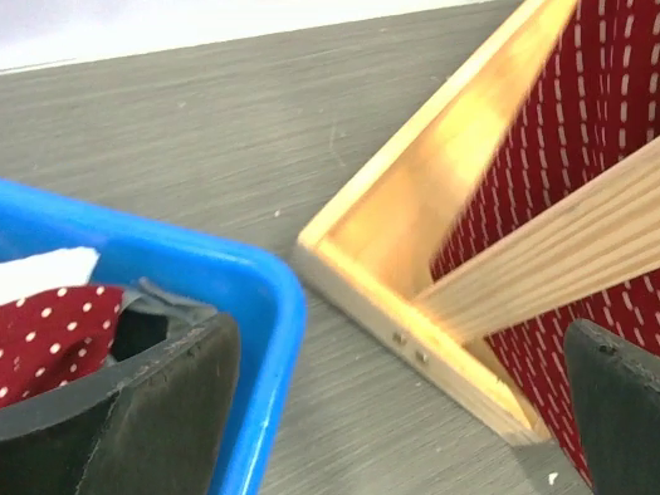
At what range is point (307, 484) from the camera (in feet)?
1.255

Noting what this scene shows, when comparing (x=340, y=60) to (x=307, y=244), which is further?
(x=340, y=60)

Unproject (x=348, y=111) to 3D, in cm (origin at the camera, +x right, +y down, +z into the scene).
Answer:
(2.0, -13.2, 53.0)

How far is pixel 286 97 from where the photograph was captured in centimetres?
52.8

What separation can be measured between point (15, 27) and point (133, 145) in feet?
0.511

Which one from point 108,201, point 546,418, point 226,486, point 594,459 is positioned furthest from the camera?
point 108,201

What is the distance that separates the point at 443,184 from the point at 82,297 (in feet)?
1.065

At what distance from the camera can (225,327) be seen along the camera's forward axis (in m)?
0.142

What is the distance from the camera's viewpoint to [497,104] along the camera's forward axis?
1.802 ft

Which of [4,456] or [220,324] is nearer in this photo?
[4,456]

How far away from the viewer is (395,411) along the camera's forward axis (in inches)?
16.13

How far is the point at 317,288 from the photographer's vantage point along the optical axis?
431mm

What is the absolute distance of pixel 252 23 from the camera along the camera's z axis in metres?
0.569

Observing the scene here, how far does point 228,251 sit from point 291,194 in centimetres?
16.7

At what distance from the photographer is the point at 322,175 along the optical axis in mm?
494

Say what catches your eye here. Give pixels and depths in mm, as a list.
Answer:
- blue basket (254, 278): 326 mm

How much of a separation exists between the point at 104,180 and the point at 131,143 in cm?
4.0

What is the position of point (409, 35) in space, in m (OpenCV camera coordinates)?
(0.087, -0.232, 0.588)
